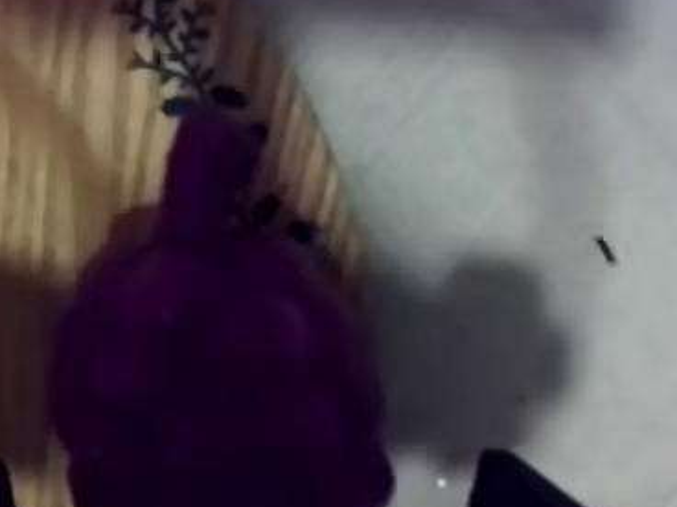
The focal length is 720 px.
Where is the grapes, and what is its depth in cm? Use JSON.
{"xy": [221, 417], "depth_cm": 11.0}
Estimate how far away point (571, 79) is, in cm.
15.3
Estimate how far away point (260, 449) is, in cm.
11.1
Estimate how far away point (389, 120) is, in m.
0.156
